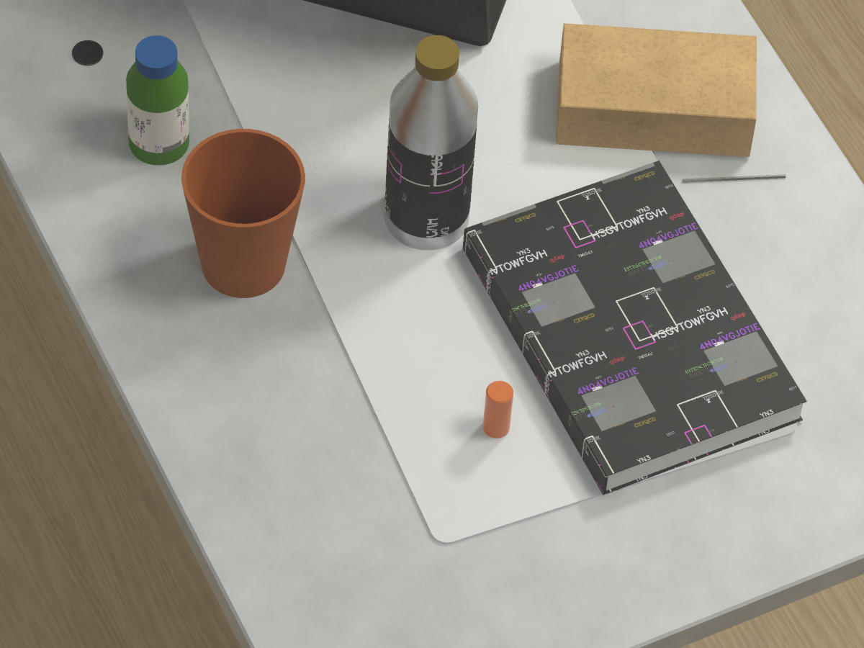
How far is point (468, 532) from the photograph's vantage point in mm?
2588

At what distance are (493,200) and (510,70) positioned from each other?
12.2cm

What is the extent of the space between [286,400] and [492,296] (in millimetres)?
170

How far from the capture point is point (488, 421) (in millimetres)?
2619

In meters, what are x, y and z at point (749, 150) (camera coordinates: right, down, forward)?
(0.233, -0.128, 2.776)

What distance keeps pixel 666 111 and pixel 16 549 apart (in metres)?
0.87

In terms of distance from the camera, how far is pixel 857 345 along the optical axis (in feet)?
8.84

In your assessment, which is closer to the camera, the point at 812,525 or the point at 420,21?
the point at 812,525

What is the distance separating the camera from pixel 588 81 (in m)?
2.76

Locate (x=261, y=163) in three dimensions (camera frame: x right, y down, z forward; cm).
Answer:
(-12.1, -11.3, 267.2)

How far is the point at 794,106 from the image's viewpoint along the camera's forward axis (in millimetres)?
2815

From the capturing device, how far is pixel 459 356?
267.1cm

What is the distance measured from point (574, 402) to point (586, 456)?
0.04 m

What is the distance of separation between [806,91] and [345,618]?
1.26 meters

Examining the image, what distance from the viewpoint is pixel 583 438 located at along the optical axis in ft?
8.56

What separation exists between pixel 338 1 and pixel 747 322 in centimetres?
41.3

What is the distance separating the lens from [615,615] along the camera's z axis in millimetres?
2558

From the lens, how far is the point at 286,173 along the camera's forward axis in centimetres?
266.1

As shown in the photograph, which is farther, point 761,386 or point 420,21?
point 420,21

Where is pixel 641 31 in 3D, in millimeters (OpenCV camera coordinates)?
(155, -216, 2788)
